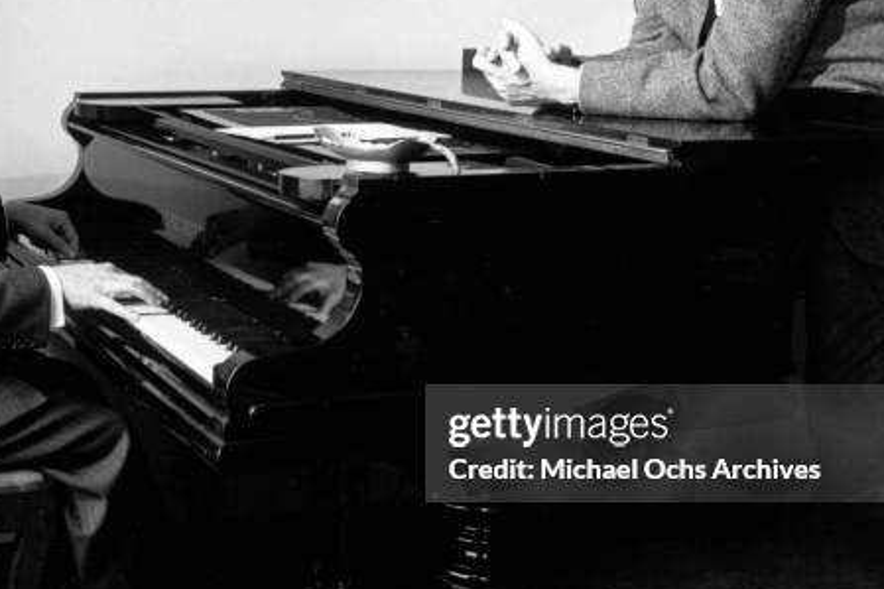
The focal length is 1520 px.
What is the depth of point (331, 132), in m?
2.660
